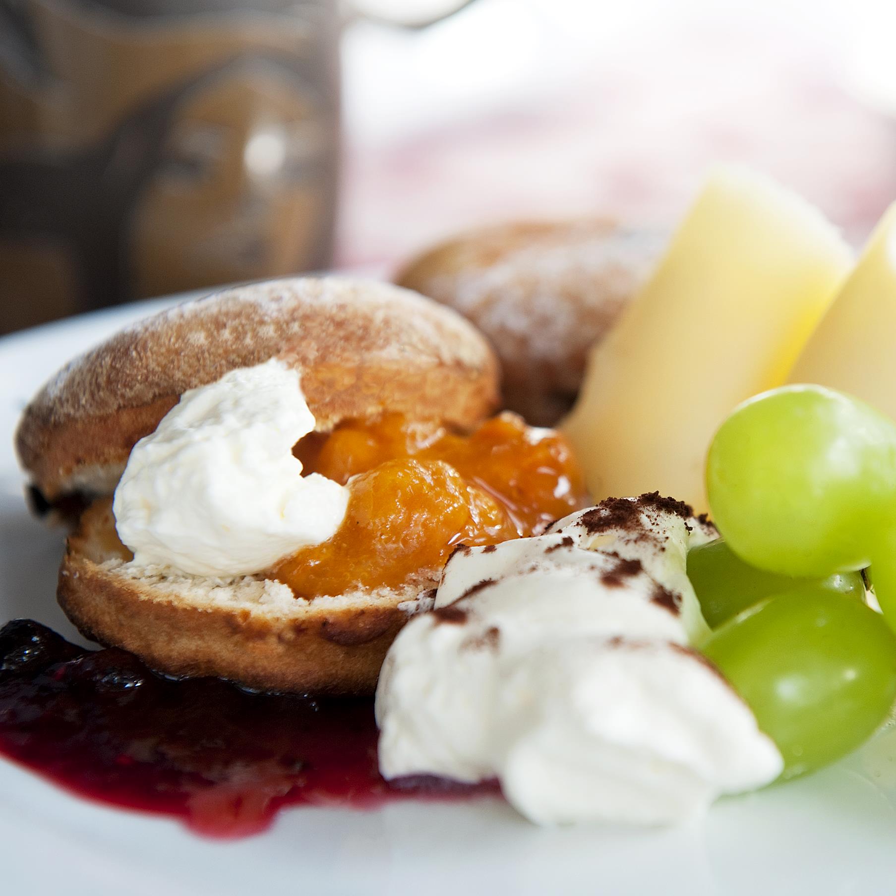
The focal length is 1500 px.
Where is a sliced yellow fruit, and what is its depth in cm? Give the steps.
Position in the image: (705, 336)
Edge pixels: (595, 497), (799, 199)
Size in the image = sqrt((799 - 595)**2 + (497 - 199)**2) = 361 px
True size ~ 6.2 cm
Distance from the camera = focal length * true size / size in the image = 1500 * 6.2 / 361 = 25.8 cm
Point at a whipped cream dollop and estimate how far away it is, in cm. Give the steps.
Position in the image: (573, 675)
Edge pixels: (387, 657), (738, 696)
Size in the image = sqrt((738 - 387)**2 + (696 - 657)**2) = 353 px
True size ~ 4.2 cm
Distance from the camera = focal length * true size / size in the image = 1500 * 4.2 / 353 = 17.8 cm
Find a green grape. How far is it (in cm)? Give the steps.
Position in the image: (748, 581)
Edge pixels: (689, 578), (863, 587)
Size in the image = sqrt((863 - 689)**2 + (587 - 578)**2) = 174 px
True size ~ 2.3 cm
Distance from the camera = focal length * true size / size in the image = 1500 * 2.3 / 174 = 19.8 cm
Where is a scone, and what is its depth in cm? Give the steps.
Position in the image: (353, 449)
Edge pixels: (48, 503), (555, 436)
Size in the image = sqrt((555 - 48)**2 + (503 - 436)**2) = 511 px
True size ~ 7.3 cm
Distance from the camera = focal length * true size / size in the image = 1500 * 7.3 / 511 = 21.4 cm
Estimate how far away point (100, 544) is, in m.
0.218
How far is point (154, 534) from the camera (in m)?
0.200
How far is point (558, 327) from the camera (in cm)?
30.1
